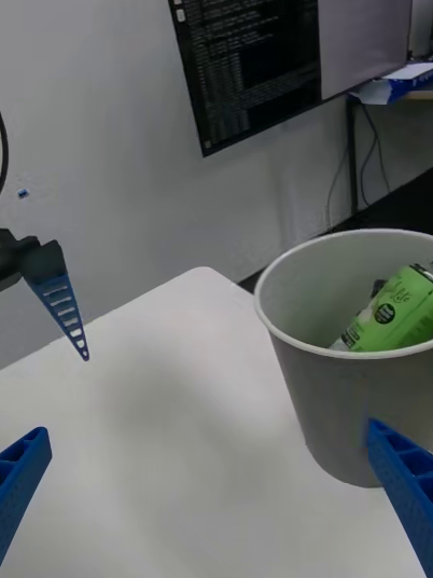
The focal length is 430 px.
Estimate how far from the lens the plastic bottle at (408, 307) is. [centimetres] About 38 cm.
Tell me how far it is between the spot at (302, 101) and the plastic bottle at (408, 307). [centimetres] About 144 cm.
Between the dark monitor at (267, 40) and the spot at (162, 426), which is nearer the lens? The spot at (162, 426).
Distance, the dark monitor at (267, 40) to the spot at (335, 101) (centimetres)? About 78 cm.
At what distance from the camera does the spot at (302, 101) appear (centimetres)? About 162 cm.
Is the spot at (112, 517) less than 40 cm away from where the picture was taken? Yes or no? No.
